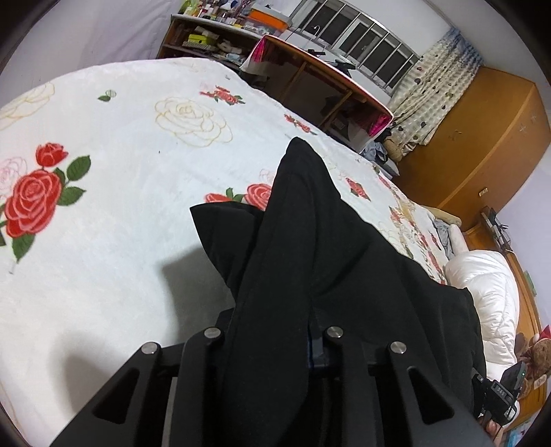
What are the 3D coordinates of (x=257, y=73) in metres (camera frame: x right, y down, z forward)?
(-0.090, -1.014, 1.030)

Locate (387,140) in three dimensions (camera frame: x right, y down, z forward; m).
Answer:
(0.851, -0.708, 1.281)

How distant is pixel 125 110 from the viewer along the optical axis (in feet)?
0.818

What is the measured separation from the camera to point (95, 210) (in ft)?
0.523

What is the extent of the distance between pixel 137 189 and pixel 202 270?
12.3 cm

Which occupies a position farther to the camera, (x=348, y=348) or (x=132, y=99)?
(x=132, y=99)

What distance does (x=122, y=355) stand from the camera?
112 millimetres

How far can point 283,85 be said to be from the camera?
1.247m

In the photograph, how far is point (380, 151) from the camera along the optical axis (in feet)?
4.268

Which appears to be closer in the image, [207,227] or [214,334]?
[214,334]

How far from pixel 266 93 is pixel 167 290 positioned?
60.71 inches

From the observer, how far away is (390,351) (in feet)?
0.203

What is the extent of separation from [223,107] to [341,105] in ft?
3.251

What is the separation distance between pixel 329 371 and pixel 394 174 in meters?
1.646

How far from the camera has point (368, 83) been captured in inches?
48.82

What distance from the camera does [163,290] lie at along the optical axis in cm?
16.6

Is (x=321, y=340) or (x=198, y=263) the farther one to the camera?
(x=198, y=263)
